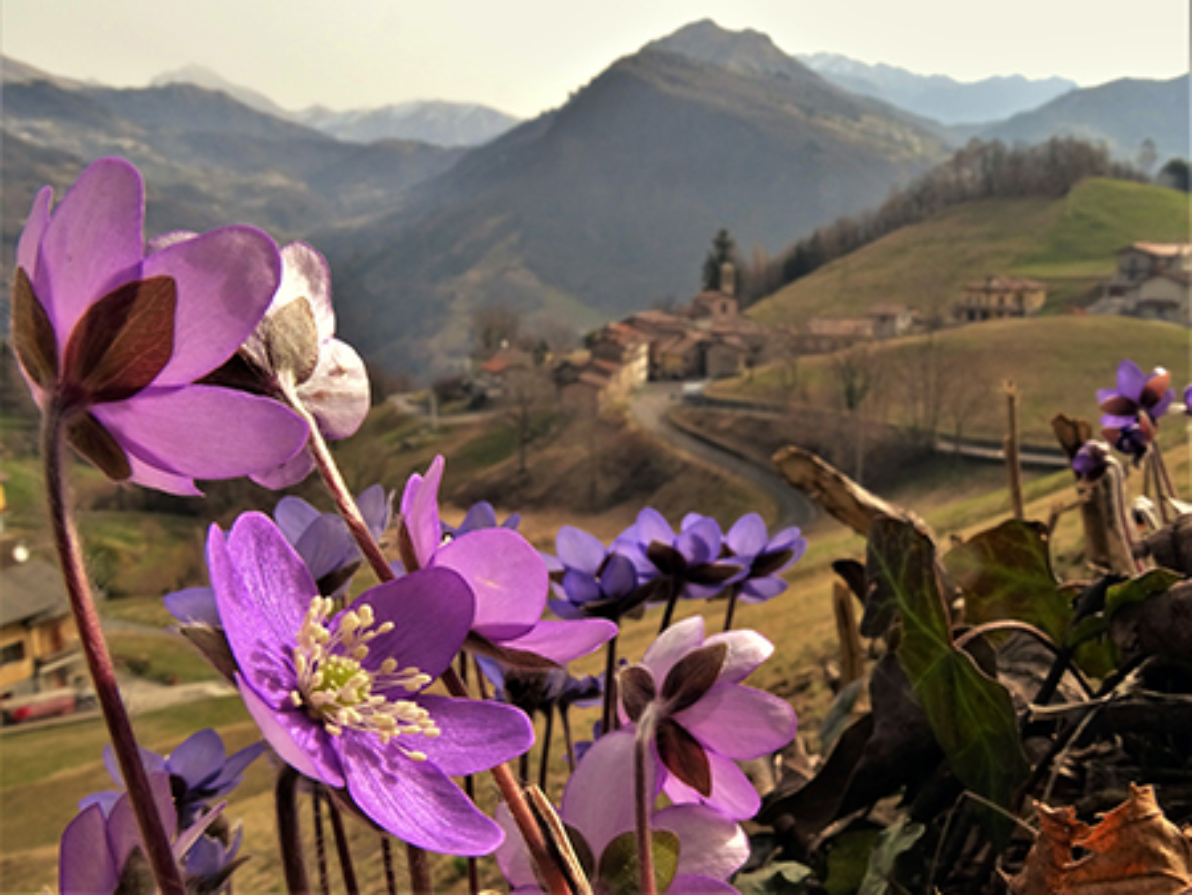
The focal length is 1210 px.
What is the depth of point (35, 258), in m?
0.079
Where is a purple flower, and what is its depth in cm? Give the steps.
Location: (364, 687)
Endpoints: (213, 528), (499, 843)
Span in pixels = √((499 - 213)² + (843 - 528)²) = 425 px
Real span ≈ 2.8 cm
Distance = focal length · real span / span in pixels = 1210 · 2.8 / 425 = 8.0 cm
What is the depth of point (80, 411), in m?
0.079
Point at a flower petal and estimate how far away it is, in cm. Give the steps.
Location: (205, 430)
Endpoints: (94, 414), (305, 438)
Span in pixels = √((305 - 94)² + (438 - 414)²) = 212 px
Real span ≈ 1.4 cm
Distance = focal length · real span / span in pixels = 1210 · 1.4 / 212 = 8.0 cm
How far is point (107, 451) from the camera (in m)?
0.079
